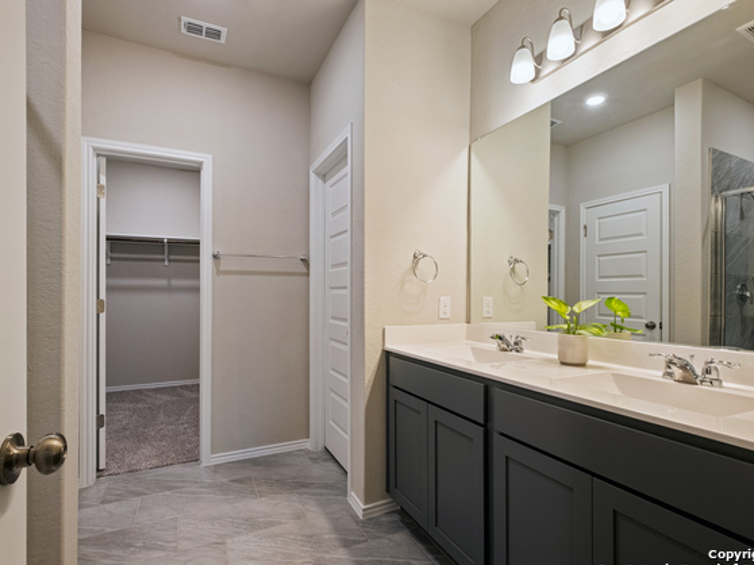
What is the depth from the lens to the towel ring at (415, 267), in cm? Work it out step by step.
Edge pixels: (423, 252), (424, 283)
Real size across the view ≈ 16.8 cm
Size in pixels = √((424 − 423)² + (283 − 252)²) = 31 px
Focal length ≈ 360 px
Distance = focal length × real size ÷ size in pixels = 360 × 16.8 ÷ 31 = 195.1 cm
